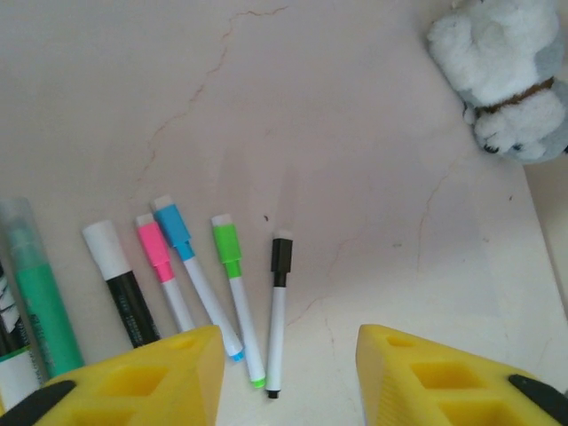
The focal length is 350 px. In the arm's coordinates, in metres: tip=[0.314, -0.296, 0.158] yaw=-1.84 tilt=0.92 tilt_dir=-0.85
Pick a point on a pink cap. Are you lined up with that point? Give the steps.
Pink cap: at (151, 235)
Spot straight below the gripper: (158, 327)
Error right in the image ≈ -0.008 m
Error up in the image ≈ 0.051 m
Image right, in the arm's axes = (cos(yaw), sin(yaw)) = (cos(-1.84), sin(-1.84)) = (-0.266, -0.964)
Image up, in the arm's axes = (-sin(yaw), cos(yaw)) = (0.964, -0.266)
Move = error right * image right + error up * image up = -0.008 * (-0.266, -0.964) + 0.051 * (0.964, -0.266) = (0.051, -0.006) m
Goal = tip + move = (0.314, -0.296) + (0.051, -0.006) = (0.365, -0.302) m
Length of the move = sqrt(0.051^2 + (-0.006)^2) = 0.051 m
Lined up (within 0.02 m)? 0.051 >= 0.02, so no
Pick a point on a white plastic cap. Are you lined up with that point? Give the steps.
White plastic cap: at (101, 237)
Spot straight below the gripper: (158, 327)
Error right in the image ≈ -0.034 m
Error up in the image ≈ 0.047 m
Image right, in the arm's axes = (cos(yaw), sin(yaw)) = (cos(-1.84), sin(-1.84)) = (-0.266, -0.964)
Image up, in the arm's axes = (-sin(yaw), cos(yaw)) = (0.964, -0.266)
Move = error right * image right + error up * image up = -0.034 * (-0.266, -0.964) + 0.047 * (0.964, -0.266) = (0.054, 0.020) m
Goal = tip + move = (0.314, -0.296) + (0.054, 0.020) = (0.368, -0.276) m
Length of the move = sqrt(0.054^2 + 0.020^2) = 0.058 m
Lined up (within 0.02 m)? 0.058 >= 0.02, so no
